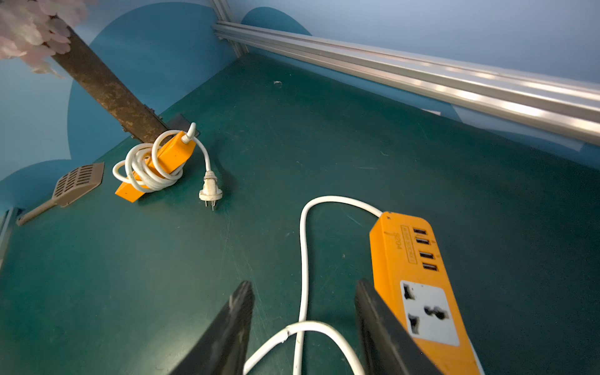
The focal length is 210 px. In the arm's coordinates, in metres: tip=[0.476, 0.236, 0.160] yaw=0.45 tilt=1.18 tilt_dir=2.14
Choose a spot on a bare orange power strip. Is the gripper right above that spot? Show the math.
Bare orange power strip: at (413, 287)
Where the gripper would land: (339, 333)
Gap right in the image ≈ 0.062 m
Gap up in the image ≈ 0.020 m
Image right, in the arm's axes = (cos(yaw), sin(yaw)) = (cos(0.45), sin(0.45)) = (0.900, 0.435)
Image up, in the arm's axes = (-sin(yaw), cos(yaw)) = (-0.435, 0.900)
Move = gap right × image right + gap up × image up = 0.062 × (0.900, 0.435) + 0.020 × (-0.435, 0.900) = (0.047, 0.045) m
New position = tip + move = (0.476, 0.236) + (0.047, 0.045) = (0.523, 0.281) m
Distance to move = √(0.047² + 0.045²) = 0.065 m
Lined up (within 0.02 m)? 0.065 ≥ 0.02, so no
